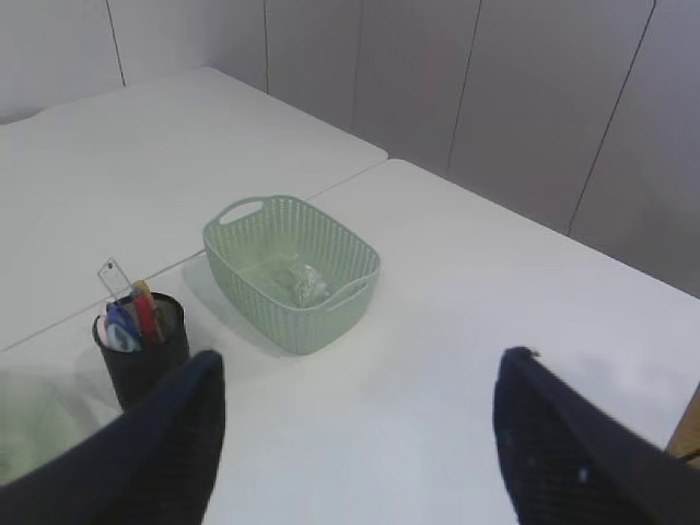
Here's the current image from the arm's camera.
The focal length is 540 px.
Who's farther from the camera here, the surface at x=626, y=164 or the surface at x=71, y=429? The surface at x=626, y=164.
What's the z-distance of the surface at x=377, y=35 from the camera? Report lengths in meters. Roughly 1.501 m.
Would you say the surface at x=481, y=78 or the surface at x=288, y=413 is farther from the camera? The surface at x=481, y=78.
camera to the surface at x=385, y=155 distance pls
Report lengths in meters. Roughly 1.007 m.
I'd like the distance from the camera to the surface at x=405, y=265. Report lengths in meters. Roughly 0.765 m.
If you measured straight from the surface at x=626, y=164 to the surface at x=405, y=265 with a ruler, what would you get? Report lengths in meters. Roughly 0.702 m.
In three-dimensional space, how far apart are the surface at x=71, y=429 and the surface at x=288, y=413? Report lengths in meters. Roughly 0.203 m.
